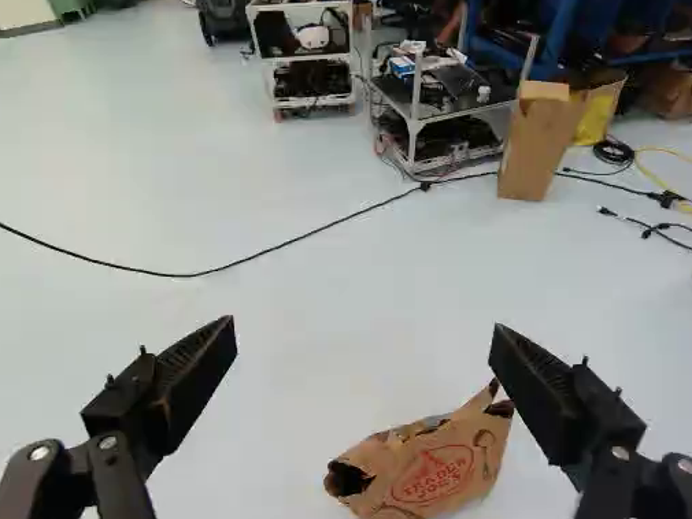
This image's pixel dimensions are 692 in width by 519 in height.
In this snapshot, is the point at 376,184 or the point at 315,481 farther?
the point at 376,184

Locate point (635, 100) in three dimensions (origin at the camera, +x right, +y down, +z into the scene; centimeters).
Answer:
(184.6, -101.7, 195.3)

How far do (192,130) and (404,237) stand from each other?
61.98 inches

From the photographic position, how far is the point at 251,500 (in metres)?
0.793

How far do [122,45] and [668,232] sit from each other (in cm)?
477.6

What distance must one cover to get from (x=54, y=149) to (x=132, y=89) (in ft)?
2.930

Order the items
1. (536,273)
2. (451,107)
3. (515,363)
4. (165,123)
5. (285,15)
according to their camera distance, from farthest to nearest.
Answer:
(165,123) > (285,15) > (451,107) > (536,273) > (515,363)

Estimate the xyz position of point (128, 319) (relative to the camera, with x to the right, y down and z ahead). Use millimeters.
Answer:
(-751, 207, 1161)

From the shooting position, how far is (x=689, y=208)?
1347 mm

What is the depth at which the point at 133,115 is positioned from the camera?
2276 mm

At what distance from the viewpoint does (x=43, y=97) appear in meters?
2.607

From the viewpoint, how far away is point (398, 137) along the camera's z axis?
1.627 m

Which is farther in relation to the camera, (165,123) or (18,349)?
(165,123)

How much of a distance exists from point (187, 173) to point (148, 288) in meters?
0.767

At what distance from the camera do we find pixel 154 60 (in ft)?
10.019

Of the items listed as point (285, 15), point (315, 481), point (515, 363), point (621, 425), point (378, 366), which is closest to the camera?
point (621, 425)

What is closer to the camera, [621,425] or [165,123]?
[621,425]

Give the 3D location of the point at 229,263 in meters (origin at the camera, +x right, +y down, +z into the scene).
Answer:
(-0.455, 0.014, 1.306)

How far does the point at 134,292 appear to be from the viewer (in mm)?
1240

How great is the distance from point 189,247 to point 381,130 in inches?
43.14

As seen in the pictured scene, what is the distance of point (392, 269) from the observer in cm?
123.3

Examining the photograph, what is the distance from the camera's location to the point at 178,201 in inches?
62.76

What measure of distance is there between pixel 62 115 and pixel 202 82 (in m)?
0.983
